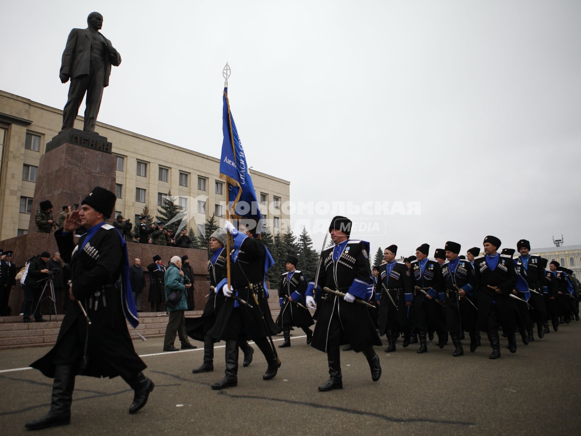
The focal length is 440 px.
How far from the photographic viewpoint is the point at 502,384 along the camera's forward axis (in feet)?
17.4

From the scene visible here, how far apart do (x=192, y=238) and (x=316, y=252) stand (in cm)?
1589

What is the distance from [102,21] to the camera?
14391mm

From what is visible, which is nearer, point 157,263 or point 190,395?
point 190,395

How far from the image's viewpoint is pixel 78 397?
4723 mm

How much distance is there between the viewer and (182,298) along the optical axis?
27.6ft

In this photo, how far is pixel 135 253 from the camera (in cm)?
1356

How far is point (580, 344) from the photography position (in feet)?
30.0

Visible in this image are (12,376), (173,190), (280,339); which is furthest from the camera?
(173,190)

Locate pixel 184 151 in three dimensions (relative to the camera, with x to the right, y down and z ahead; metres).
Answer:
(-13.00, -8.23, 53.98)

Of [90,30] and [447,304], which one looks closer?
[447,304]

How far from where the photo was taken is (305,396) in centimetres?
473

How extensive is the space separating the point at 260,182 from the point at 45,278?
52.9 m

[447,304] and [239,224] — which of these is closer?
[239,224]

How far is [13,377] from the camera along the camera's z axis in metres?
5.73

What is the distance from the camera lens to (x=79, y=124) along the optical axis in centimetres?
4513

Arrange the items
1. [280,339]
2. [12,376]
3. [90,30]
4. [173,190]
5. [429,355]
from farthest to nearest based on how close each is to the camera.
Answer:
1. [173,190]
2. [90,30]
3. [280,339]
4. [429,355]
5. [12,376]

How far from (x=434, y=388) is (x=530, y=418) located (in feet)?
4.42

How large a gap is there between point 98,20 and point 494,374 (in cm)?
1494

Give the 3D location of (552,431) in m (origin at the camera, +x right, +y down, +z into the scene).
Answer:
(2.07, 1.69, 3.48)

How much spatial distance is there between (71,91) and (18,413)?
40.1ft

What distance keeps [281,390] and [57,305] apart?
332 inches

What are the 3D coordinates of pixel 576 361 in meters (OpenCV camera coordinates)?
(4.52, 2.26, 6.94)
